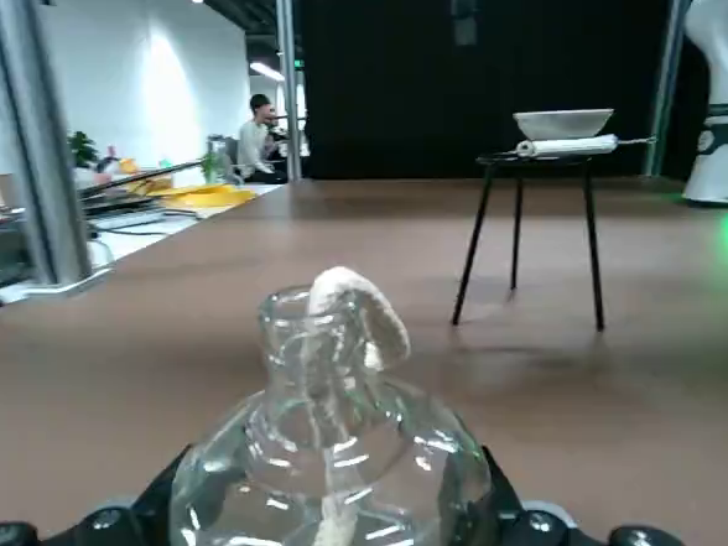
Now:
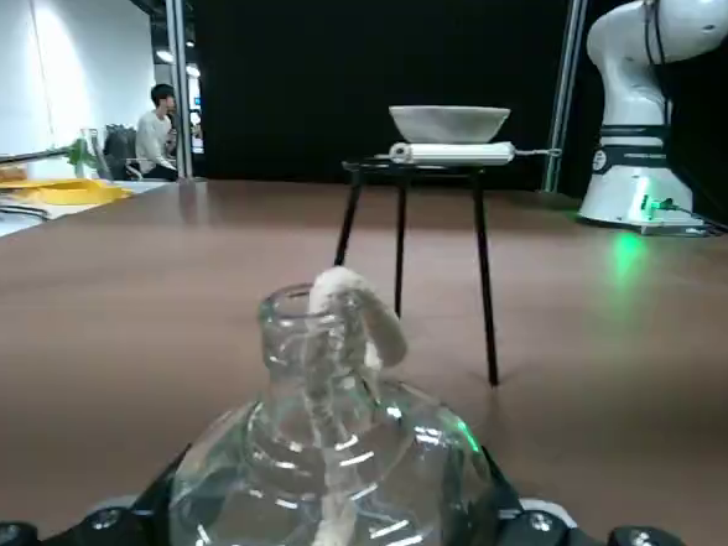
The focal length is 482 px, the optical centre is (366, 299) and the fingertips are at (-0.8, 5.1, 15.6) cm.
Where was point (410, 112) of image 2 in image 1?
[531, 116]
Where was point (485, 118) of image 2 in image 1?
[593, 117]
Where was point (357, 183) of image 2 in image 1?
[488, 176]
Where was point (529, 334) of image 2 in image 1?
[633, 310]
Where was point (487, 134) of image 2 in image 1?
[594, 129]
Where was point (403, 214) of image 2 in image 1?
[519, 203]
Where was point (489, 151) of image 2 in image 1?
[596, 143]
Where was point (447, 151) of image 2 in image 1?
[562, 145]
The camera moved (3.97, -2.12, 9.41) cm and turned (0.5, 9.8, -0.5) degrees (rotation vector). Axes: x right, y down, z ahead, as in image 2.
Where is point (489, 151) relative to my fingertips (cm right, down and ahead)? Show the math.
Same point in image 1: (596, 143)
Lens distortion: small, but the point shifts too little to triangulate reliably
Estimated depth ≈ 25.6 cm
Right of the camera = (x - centre x) * depth / focal length = (489 - 366) * 25.6 / 482 = 6.5 cm
Down from the camera = (y - centre y) * depth / focal length = (151 - 299) * 25.6 / 482 = -7.9 cm
From the fingertips = (right, down, depth) - fingertips = (6.5, -7.9, 25.6) - (-0.8, 5.1, 15.6) = (7.3, -13.0, 10.0) cm
Is that point where the fingertips would close? no
